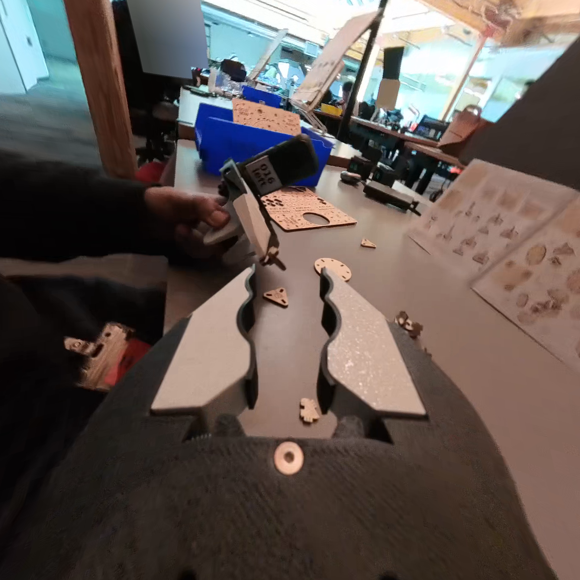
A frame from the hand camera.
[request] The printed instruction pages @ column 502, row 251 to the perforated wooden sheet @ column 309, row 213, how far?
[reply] 31.9 centimeters.
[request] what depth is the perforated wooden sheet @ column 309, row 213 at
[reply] 48.0 centimeters.
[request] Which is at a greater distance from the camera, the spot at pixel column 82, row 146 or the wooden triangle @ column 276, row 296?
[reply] The spot at pixel column 82, row 146.
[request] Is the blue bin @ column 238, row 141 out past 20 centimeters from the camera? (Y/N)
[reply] Y.
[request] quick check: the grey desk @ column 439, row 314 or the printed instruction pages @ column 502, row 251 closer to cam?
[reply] The grey desk.
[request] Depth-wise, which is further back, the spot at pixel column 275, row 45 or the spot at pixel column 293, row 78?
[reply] The spot at pixel column 293, row 78.
